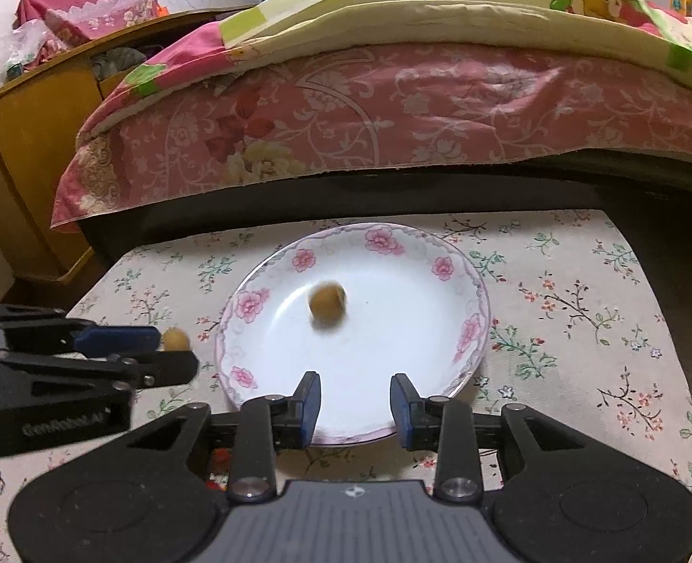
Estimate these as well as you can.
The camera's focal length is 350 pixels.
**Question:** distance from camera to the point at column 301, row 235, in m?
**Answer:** Looks like 0.34 meters.

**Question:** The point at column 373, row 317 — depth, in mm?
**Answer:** Approximately 245 millimeters.

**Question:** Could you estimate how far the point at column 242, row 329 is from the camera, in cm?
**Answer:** Its depth is about 24 centimeters.

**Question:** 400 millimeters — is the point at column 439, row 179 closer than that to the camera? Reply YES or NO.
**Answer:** YES.

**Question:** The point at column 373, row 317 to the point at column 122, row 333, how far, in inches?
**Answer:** Roughly 7 inches.

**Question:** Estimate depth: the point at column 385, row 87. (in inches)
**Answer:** Approximately 10 inches.

